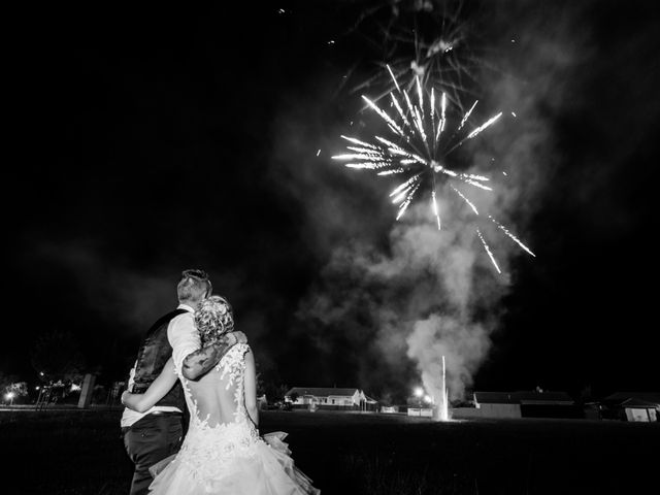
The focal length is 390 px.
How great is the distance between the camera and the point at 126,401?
3.35m

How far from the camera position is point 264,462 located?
335 centimetres

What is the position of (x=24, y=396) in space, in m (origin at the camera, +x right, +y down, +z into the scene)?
(-44.34, 21.61, 56.44)

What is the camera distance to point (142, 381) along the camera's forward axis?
3832 mm

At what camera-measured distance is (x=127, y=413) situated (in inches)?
157

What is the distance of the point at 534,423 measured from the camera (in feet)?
119

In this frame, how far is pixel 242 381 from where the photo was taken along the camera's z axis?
3.45 metres

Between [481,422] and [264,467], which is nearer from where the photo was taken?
[264,467]

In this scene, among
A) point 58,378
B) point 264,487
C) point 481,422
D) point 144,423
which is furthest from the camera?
point 58,378

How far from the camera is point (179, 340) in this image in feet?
11.8

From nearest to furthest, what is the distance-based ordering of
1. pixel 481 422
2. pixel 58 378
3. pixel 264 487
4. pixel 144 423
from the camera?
pixel 264 487
pixel 144 423
pixel 481 422
pixel 58 378

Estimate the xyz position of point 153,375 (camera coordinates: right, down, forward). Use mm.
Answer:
(-1752, 1272, 3855)

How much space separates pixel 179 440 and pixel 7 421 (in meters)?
20.6

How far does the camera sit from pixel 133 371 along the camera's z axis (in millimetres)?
4098

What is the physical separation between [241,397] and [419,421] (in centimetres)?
3575

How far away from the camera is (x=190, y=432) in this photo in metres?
3.40

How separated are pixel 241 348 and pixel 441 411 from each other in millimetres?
52713

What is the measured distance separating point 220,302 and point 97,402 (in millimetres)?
63248

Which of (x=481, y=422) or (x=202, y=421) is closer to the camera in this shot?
(x=202, y=421)

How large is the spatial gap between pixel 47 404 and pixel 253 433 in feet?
170

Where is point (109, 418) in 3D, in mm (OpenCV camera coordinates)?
(-12852, 9963, 22719)

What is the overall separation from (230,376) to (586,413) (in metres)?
74.3

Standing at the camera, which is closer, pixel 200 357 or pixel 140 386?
pixel 200 357
